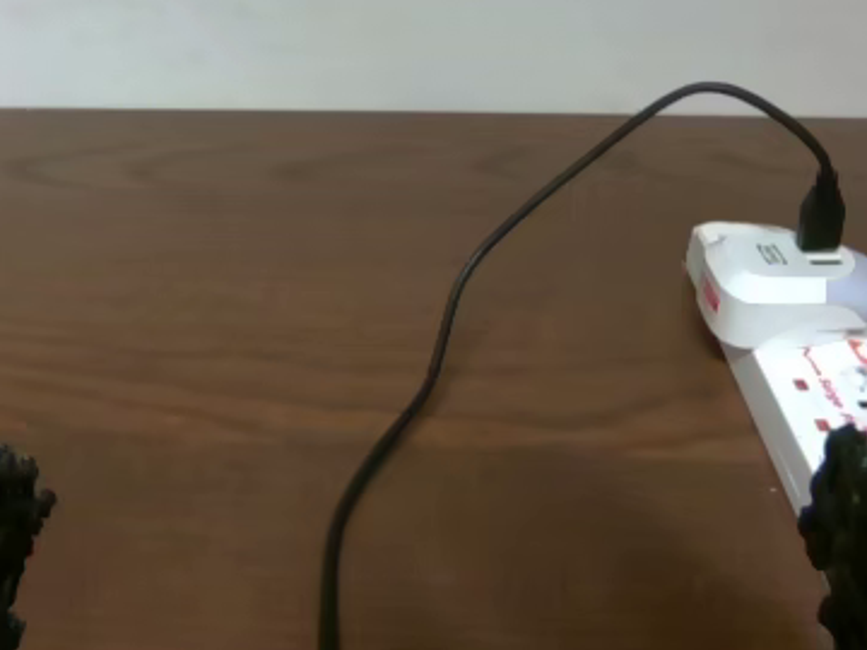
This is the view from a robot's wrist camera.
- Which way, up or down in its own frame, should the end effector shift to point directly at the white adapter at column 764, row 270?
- The gripper should go down.
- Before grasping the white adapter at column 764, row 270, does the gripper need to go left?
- nope
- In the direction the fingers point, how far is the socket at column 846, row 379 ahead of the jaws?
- Approx. 18.6 cm.
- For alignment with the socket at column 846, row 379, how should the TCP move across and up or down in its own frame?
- It's 17.4 cm right and 11.1 cm down.
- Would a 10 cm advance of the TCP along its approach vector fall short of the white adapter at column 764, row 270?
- yep
